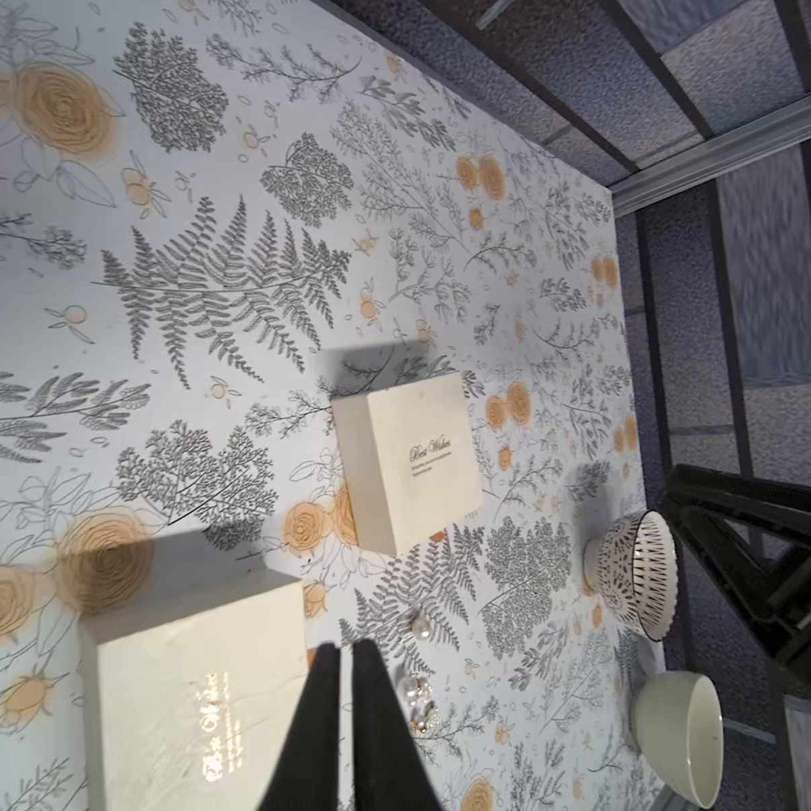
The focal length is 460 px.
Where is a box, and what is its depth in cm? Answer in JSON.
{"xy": [408, 454], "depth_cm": 28.0}
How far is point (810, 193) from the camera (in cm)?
53.2
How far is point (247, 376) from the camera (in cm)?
25.7
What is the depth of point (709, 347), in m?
0.605
